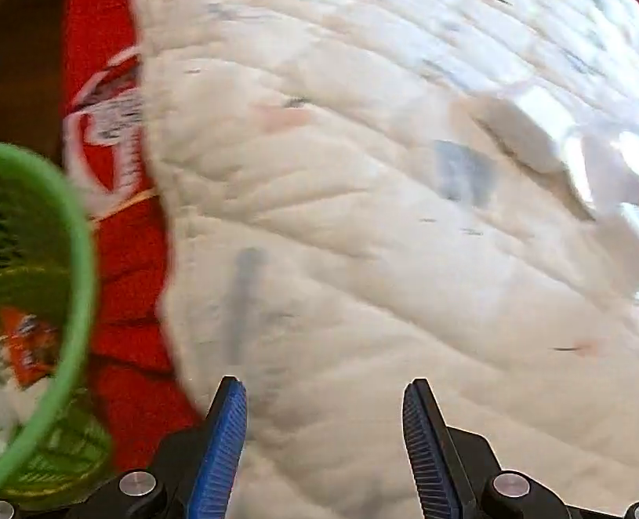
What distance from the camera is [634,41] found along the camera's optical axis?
53.9cm

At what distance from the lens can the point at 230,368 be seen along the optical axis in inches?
7.36

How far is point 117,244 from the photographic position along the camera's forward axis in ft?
0.906

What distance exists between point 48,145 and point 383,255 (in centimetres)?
94.7

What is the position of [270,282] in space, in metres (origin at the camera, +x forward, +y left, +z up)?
(0.193, 0.020, -0.009)

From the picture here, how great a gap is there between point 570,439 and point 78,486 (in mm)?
387

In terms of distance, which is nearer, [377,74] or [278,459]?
[278,459]

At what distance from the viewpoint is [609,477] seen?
0.159 m

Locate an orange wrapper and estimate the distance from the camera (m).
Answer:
[28, 348], 0.404 m

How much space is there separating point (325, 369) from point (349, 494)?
4.7 cm

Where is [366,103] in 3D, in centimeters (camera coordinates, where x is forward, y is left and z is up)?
(25.3, -2.5, 8.5)

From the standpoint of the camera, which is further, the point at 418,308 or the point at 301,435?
the point at 418,308

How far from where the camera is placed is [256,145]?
22.9cm

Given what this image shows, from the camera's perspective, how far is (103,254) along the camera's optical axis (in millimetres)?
276

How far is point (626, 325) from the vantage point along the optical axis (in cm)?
21.4

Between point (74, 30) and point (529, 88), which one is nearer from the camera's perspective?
point (529, 88)

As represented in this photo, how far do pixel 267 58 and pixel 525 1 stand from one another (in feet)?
1.177

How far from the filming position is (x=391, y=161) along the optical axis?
0.232 meters
